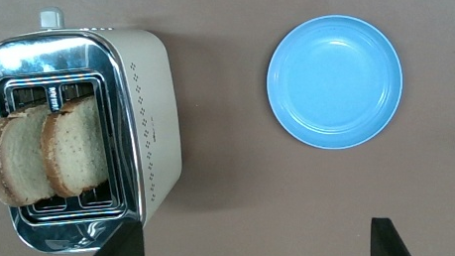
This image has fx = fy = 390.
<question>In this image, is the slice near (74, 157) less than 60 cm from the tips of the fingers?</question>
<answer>Yep.</answer>
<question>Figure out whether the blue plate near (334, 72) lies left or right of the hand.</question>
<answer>Should be right.</answer>
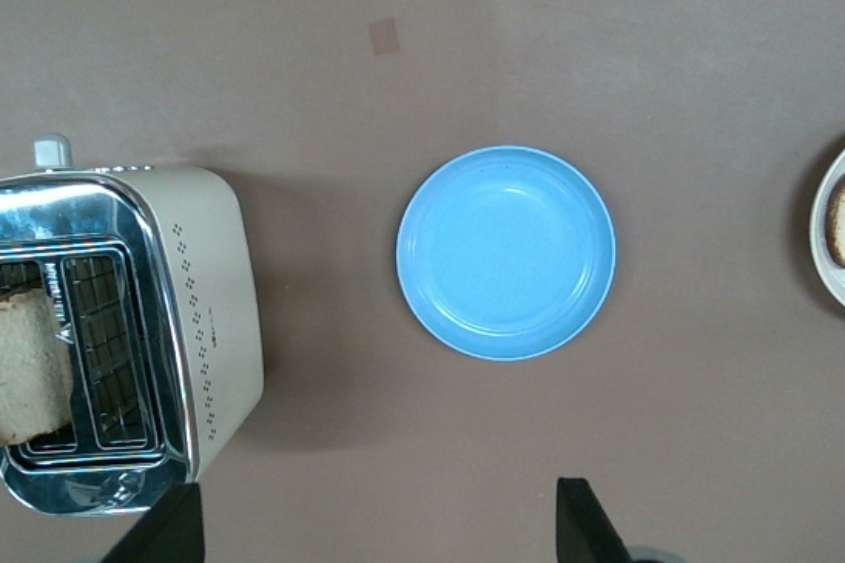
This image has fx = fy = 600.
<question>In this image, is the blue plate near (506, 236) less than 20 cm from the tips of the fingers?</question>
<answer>Nope.</answer>
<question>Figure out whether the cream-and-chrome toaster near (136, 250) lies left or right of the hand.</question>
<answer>Should be left.</answer>
